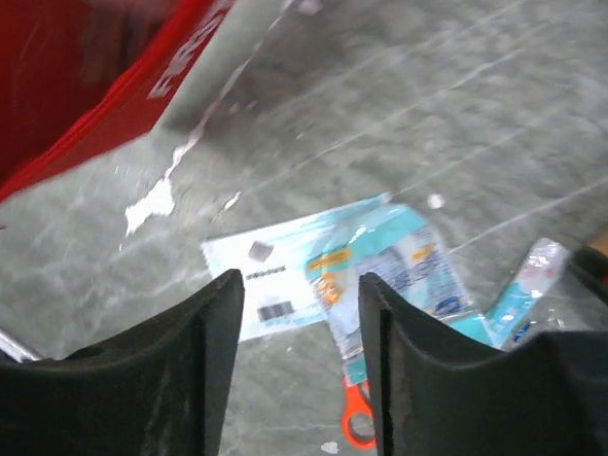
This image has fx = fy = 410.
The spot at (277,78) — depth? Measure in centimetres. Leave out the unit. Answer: 19.9
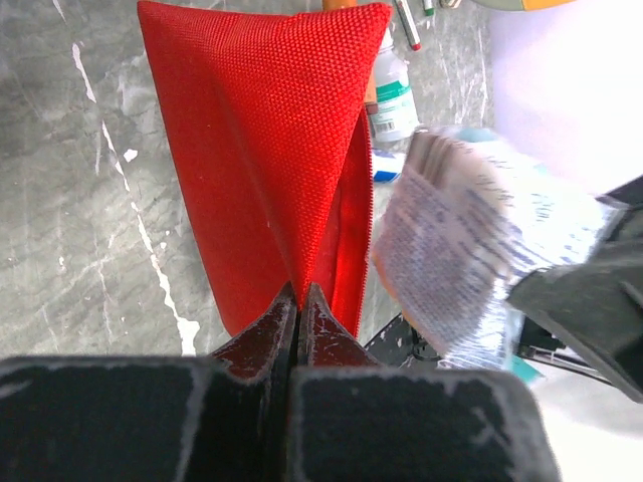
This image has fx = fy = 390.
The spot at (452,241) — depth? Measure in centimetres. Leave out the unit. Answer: 11.2
